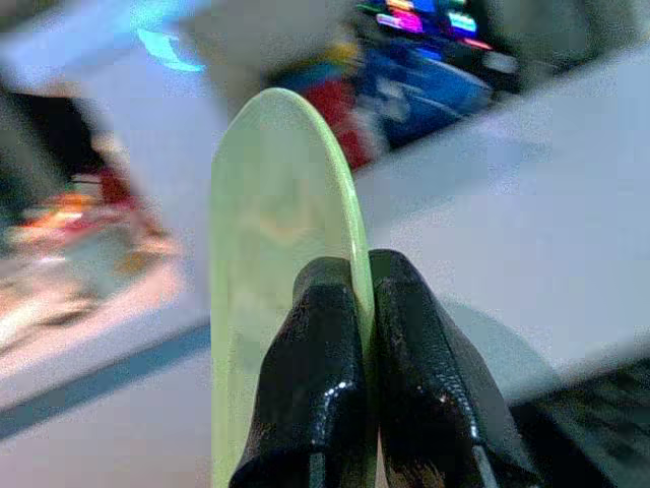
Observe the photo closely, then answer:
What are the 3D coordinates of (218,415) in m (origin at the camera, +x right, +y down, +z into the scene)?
(-0.060, 0.097, 0.229)

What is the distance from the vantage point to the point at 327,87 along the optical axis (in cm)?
90.8

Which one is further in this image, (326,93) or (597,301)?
(326,93)

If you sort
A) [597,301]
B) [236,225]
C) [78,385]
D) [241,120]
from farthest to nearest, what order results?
[78,385]
[597,301]
[236,225]
[241,120]

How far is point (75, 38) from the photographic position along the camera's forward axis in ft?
1.030

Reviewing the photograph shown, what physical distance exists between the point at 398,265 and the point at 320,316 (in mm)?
21

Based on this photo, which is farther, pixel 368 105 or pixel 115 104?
pixel 368 105

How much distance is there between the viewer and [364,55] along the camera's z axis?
1.000m

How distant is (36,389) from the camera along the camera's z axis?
0.420 meters

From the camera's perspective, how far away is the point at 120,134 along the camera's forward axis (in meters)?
0.341

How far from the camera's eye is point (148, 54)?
0.323m

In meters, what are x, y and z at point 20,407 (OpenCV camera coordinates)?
(-0.334, 0.182, 0.450)

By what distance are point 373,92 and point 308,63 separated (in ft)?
0.551

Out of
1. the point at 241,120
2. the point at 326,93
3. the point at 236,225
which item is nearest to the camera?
the point at 241,120

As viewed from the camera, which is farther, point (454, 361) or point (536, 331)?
point (536, 331)

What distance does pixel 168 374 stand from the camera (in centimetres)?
43.1

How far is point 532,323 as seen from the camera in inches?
10.86

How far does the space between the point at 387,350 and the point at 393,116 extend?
3.126ft

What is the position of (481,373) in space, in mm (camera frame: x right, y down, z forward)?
(24, 20, 63)

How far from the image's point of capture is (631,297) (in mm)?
258

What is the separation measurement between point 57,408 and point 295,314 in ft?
1.661

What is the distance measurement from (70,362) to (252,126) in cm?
37.5

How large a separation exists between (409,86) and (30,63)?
815mm
